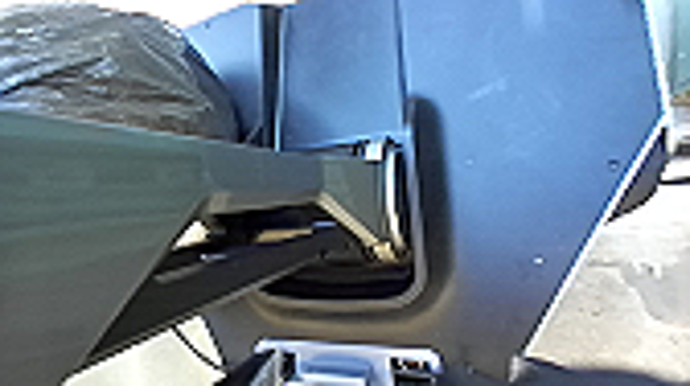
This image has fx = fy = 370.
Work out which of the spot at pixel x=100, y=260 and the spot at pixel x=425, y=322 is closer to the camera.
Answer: The spot at pixel x=100, y=260 is closer to the camera.
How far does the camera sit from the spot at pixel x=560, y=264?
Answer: Somewhere near 34.6 cm.
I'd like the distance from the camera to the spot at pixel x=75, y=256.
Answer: About 11.2 cm.
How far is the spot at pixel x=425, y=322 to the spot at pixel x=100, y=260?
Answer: It comes to 33.0 cm.
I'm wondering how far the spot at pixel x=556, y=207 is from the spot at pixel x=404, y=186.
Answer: Roughly 14.3 cm in a straight line.
